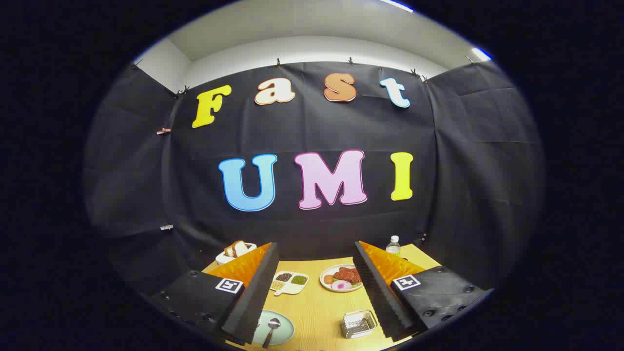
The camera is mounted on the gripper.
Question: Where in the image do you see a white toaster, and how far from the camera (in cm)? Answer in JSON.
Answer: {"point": null, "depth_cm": null}

